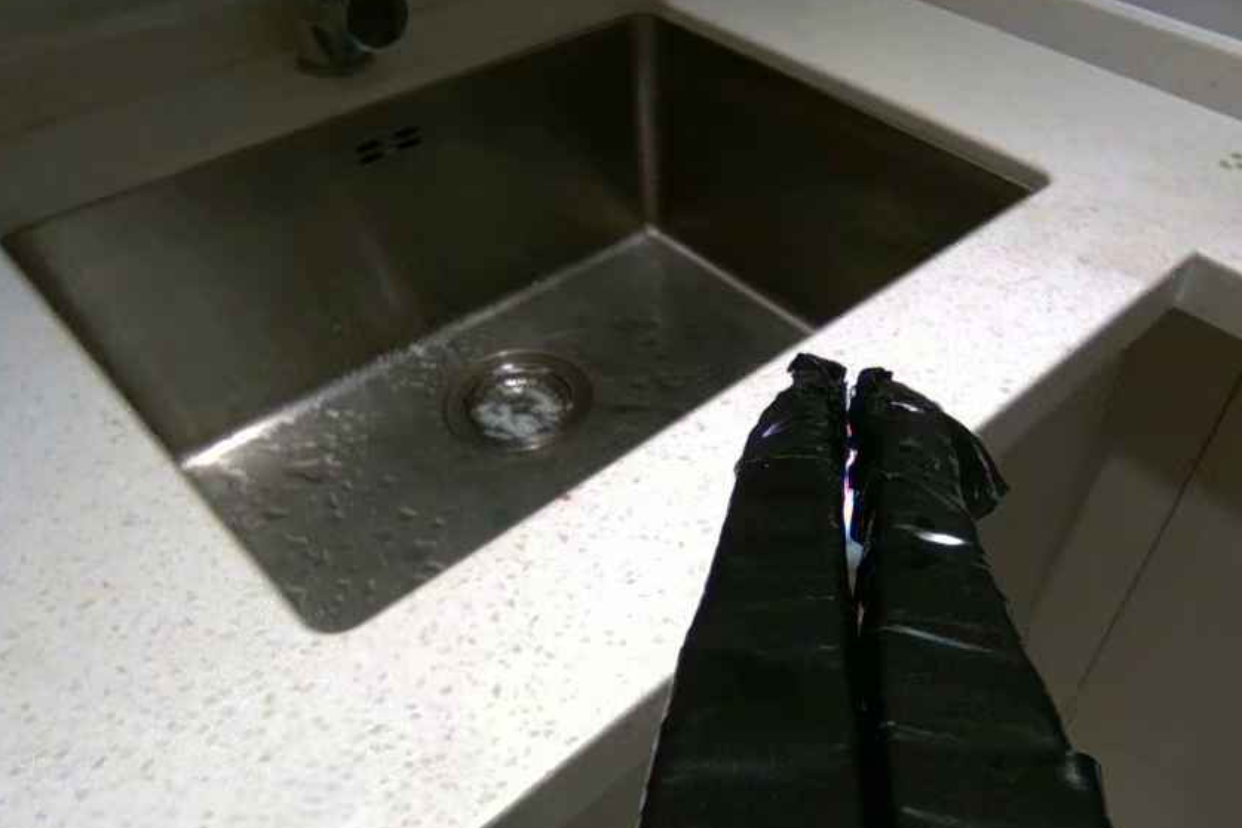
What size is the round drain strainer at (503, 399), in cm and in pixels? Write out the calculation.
Actual size ≈ 11.1 cm
Edges: (448, 399), (591, 399)
Size in pixels = 591 - 448 = 143 px
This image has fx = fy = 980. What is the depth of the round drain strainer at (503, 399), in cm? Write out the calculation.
Distance from the camera = focal length * actual size / size in pixels = 980 * 11.1 / 143 = 76.1 cm
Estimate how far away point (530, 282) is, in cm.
85.3
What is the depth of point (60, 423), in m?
0.441
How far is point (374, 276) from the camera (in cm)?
74.3
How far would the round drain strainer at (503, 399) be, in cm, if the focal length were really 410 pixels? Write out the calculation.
Distance from the camera = focal length * actual size / size in pixels = 410 * 11.1 / 143 = 31.8 cm
